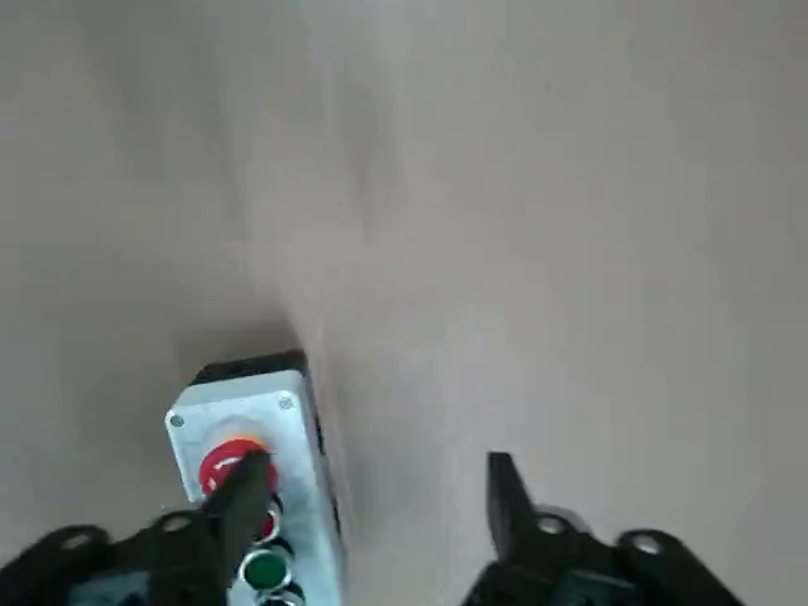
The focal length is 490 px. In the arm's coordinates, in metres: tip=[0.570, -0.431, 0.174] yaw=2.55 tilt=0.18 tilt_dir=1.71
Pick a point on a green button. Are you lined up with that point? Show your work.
Green button: pixel (265, 571)
Where the gripper would land: (366, 319)
Offset right in the image ≈ -0.062 m
Offset up in the image ≈ -0.123 m
Image right, in the arm's axes = (cos(yaw), sin(yaw)) = (cos(2.55), sin(2.55)) = (-0.830, 0.558)
Image up, in the arm's axes = (-sin(yaw), cos(yaw)) = (-0.558, -0.830)
Move = offset right * image right + offset up * image up = -0.062 * (-0.830, 0.558) + (-0.123) * (-0.558, -0.830) = (0.120, 0.067) m
New position = tip + move = (0.570, -0.431) + (0.120, 0.067) = (0.690, -0.364) m
Distance to move = sqrt(0.120^2 + 0.067^2) = 0.137 m
Lined up (within 0.02 m)? 0.137 >= 0.02, so no
